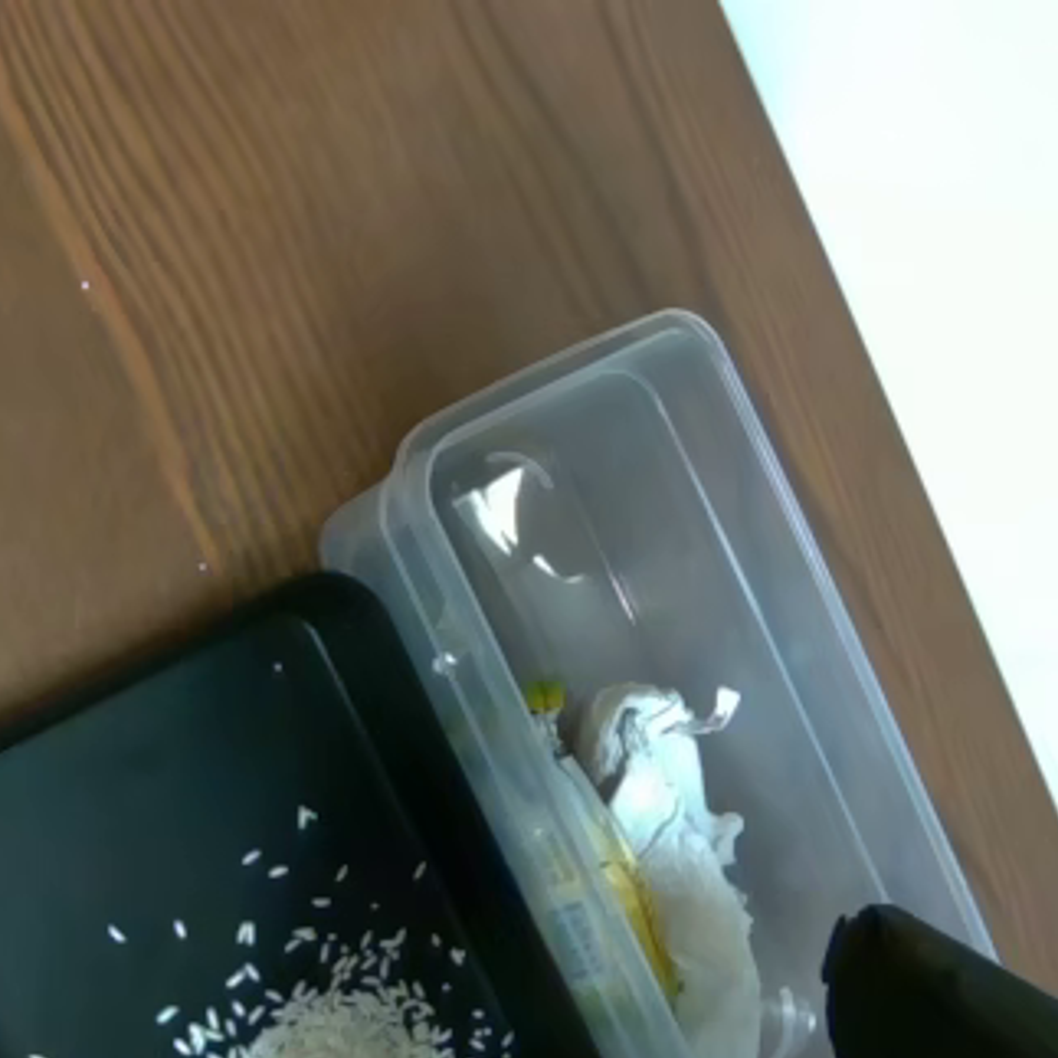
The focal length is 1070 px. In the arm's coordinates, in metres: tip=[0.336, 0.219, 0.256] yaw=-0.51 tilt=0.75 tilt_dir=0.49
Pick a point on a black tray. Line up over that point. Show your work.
Black tray: pixel (99, 853)
Spot straight below the gripper: (4, 816)
Error right in the picture ~ 0.030 m
Error up in the picture ~ -0.012 m
Picture right, in the arm's axes = (cos(yaw), sin(yaw)) = (cos(-0.51), sin(-0.51)) = (0.873, -0.488)
Picture up, in the arm's axes = (-sin(yaw), cos(yaw)) = (0.488, 0.873)
Move = error right * picture right + error up * picture up = 0.030 * (0.873, -0.488) + (-0.012) * (0.488, 0.873) = (0.020, -0.025) m
New position = tip + move = (0.336, 0.219) + (0.020, -0.025) = (0.356, 0.194) m
Length of the move = sqrt(0.020**2 + (-0.025)**2) = 0.032 m
Lined up before the move (within 0.02 m)? 0.032 >= 0.02, so no
